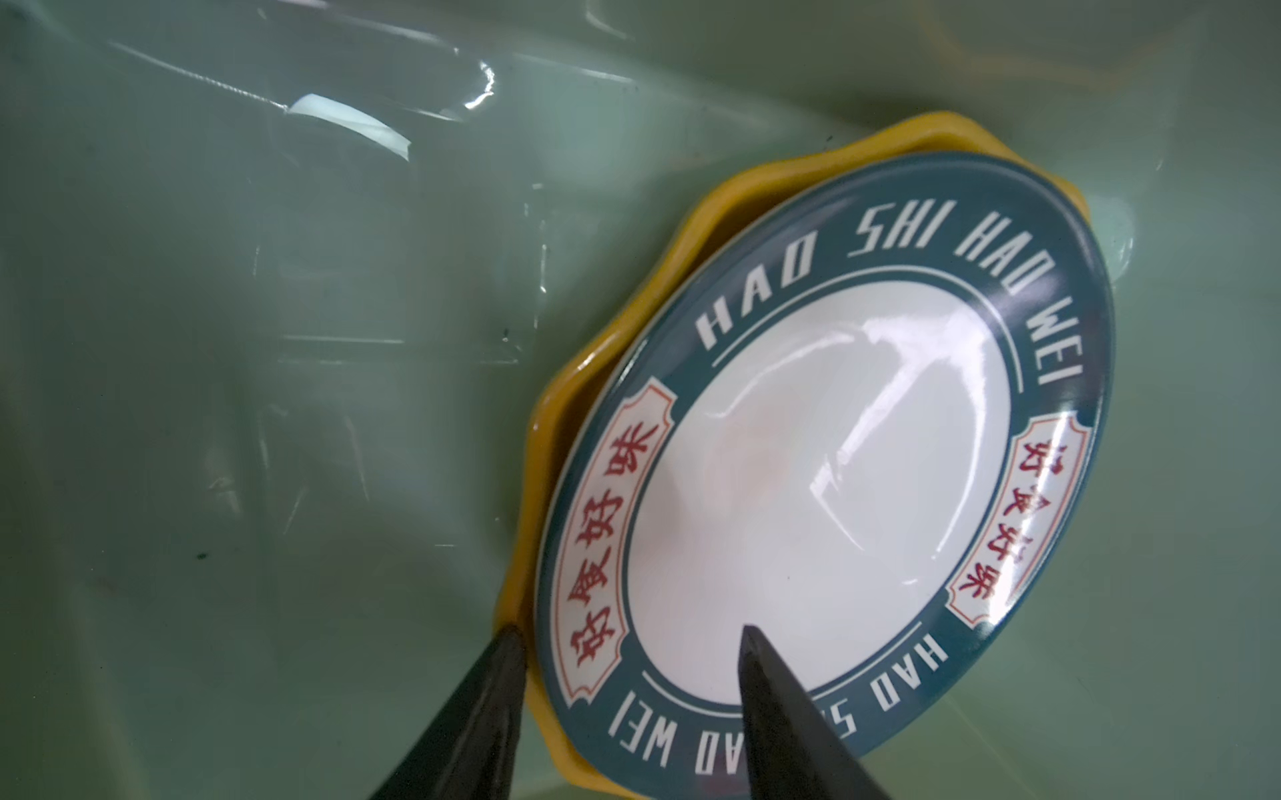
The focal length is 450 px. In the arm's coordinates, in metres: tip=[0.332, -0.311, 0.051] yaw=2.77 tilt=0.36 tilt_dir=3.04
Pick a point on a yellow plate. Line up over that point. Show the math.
Yellow plate: pixel (554, 444)
Spot straight below the gripper: (607, 601)
Gap right in the image ≈ -0.010 m
Gap up in the image ≈ 0.041 m
Image right, in the arm's axes = (cos(yaw), sin(yaw)) = (cos(2.77), sin(2.77)) = (-0.932, 0.363)
Image up, in the arm's axes = (-sin(yaw), cos(yaw)) = (-0.363, -0.932)
Move = gap right · image right + gap up · image up = -0.010 · (-0.932, 0.363) + 0.041 · (-0.363, -0.932) = (-0.006, -0.042) m
Goal = tip + move = (0.332, -0.311) + (-0.006, -0.042) = (0.326, -0.353) m
Distance to move = √((-0.006)² + (-0.042)²) = 0.042 m
Lined up before moving (within 0.02 m)? 0.042 ≥ 0.02, so no
